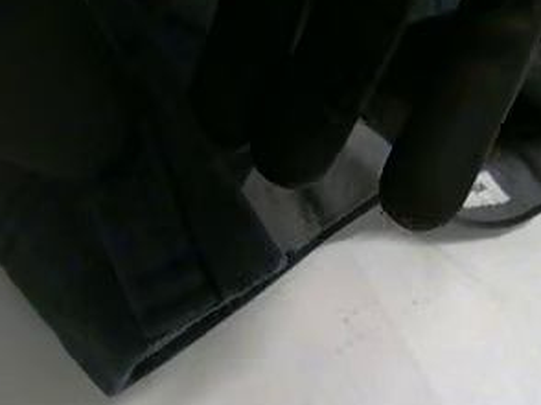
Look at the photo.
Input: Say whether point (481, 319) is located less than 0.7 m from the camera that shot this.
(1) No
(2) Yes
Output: (2)
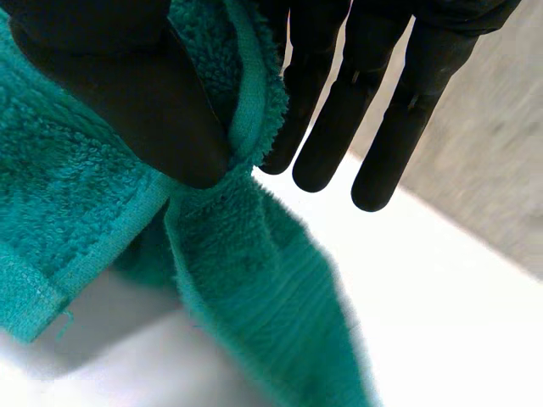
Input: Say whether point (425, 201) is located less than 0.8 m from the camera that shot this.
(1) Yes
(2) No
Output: (1)
